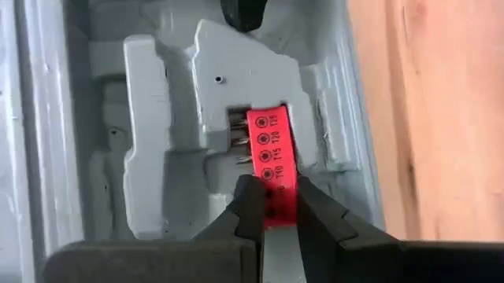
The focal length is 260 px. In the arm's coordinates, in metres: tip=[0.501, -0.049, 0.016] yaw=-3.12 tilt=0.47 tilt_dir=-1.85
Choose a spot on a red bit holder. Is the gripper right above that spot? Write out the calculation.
Red bit holder: pixel (271, 157)
Where the gripper would land: (271, 186)
Error right in the picture ~ -0.004 m
Error up in the picture ~ 0.013 m
Picture right, in the arm's axes = (cos(yaw), sin(yaw)) = (cos(-3.12), sin(-3.12)) = (-1.000, -0.022)
Picture up, in the arm's axes = (-sin(yaw), cos(yaw)) = (0.022, -1.000)
Move = error right * picture right + error up * picture up = -0.004 * (-1.000, -0.022) + 0.013 * (0.022, -1.000) = (0.004, -0.013) m
Target = tip + move = (0.501, -0.049) + (0.004, -0.013) = (0.505, -0.062) m
Length of the move = sqrt(0.004**2 + (-0.013)**2) = 0.014 m
Lined up (within 0.02 m)? 0.014 < 0.02, so yes
